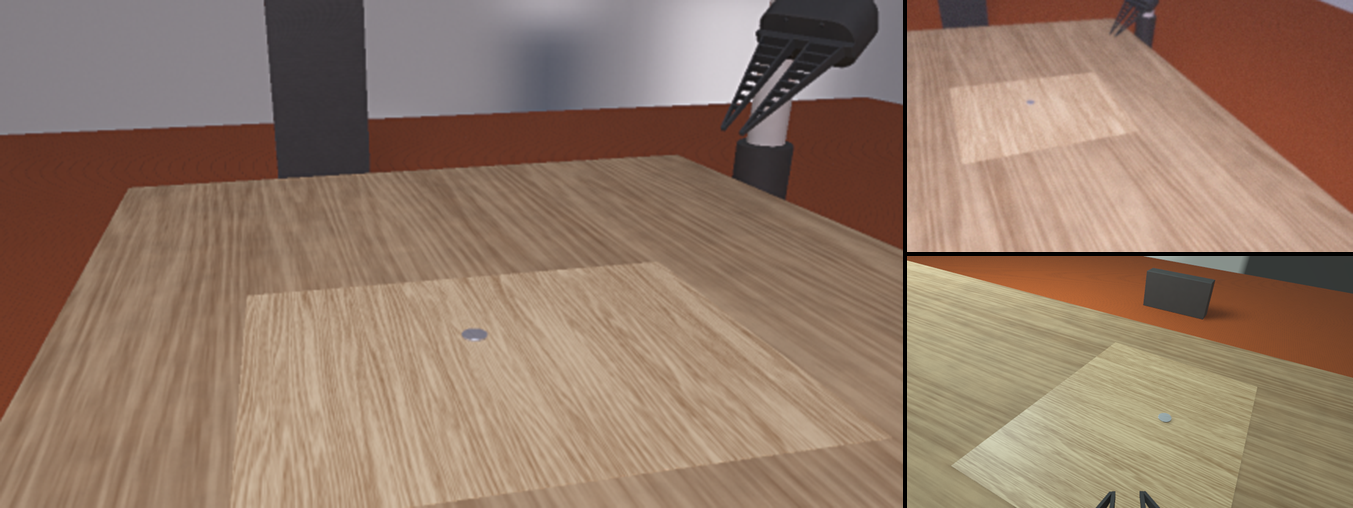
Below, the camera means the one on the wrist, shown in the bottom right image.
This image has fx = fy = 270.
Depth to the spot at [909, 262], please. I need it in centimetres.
It's roughly 107.5 cm from the lens.
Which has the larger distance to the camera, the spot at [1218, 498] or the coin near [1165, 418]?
Looks like the coin near [1165, 418].
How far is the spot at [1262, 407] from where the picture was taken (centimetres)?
Depth: 49.7 cm.
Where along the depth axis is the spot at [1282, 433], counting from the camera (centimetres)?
That's 44.5 cm.
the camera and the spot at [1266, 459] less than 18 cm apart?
No.
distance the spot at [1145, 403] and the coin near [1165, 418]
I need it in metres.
The distance is about 0.048 m.
